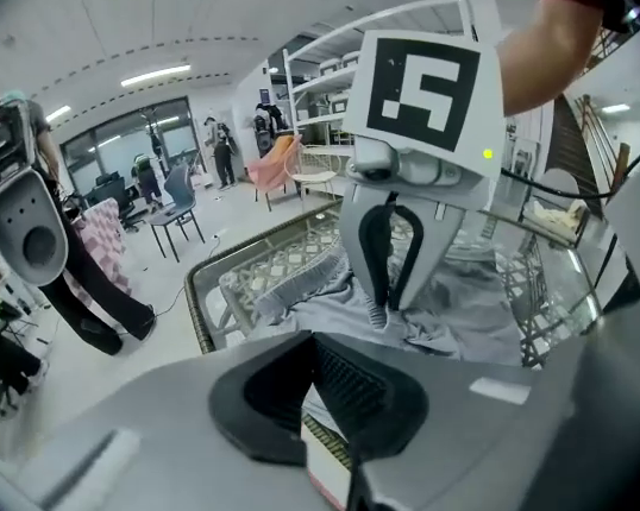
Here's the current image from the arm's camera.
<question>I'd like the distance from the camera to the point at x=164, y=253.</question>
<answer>1581 millimeters</answer>
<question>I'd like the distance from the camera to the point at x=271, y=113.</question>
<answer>3715 millimeters</answer>
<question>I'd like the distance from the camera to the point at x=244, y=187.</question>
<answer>3408 millimeters</answer>
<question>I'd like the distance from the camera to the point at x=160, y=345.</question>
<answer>809 millimeters</answer>
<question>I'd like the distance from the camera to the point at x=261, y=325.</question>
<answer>188 millimeters</answer>
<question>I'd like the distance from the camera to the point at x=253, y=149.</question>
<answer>4125 millimeters</answer>
